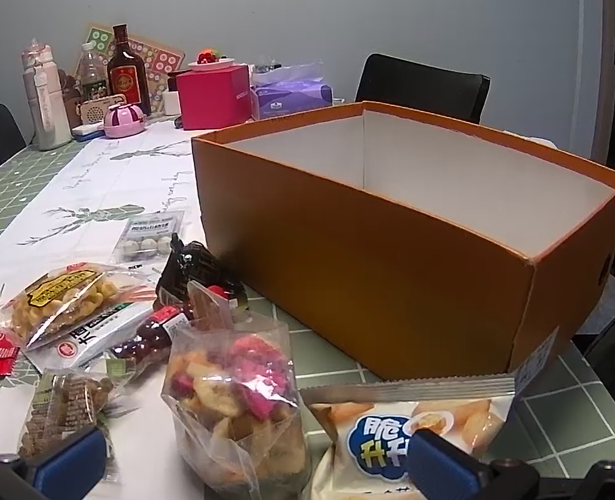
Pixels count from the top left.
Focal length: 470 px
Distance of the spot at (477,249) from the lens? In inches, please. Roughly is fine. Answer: 8 inches.
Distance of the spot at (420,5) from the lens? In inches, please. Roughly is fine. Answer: 44 inches.
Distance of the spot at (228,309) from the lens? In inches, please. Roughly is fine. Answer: 9 inches.
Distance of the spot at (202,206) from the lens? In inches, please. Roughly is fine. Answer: 16 inches.
